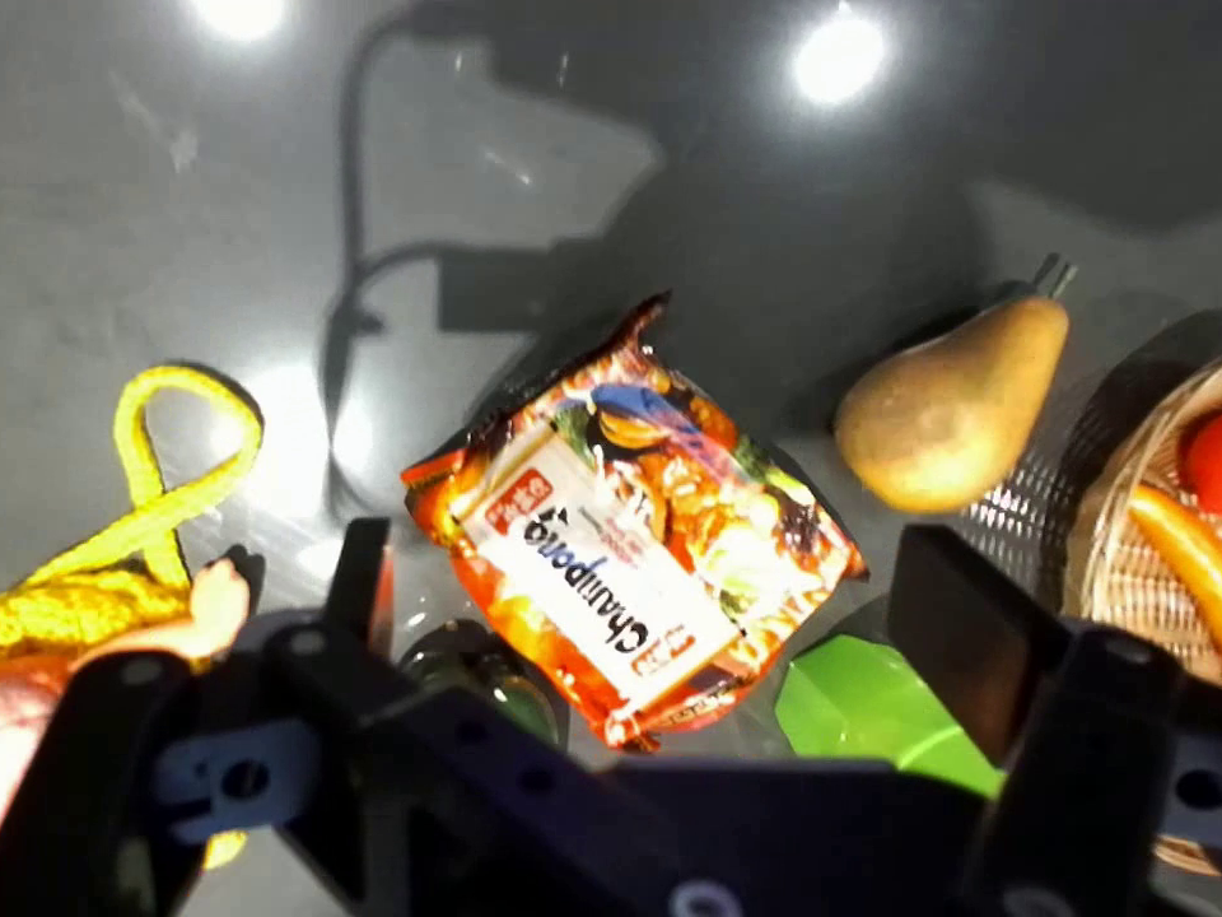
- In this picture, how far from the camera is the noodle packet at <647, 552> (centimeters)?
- Somewhere near 37.7 cm.
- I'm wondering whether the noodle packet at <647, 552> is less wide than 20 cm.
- Yep.
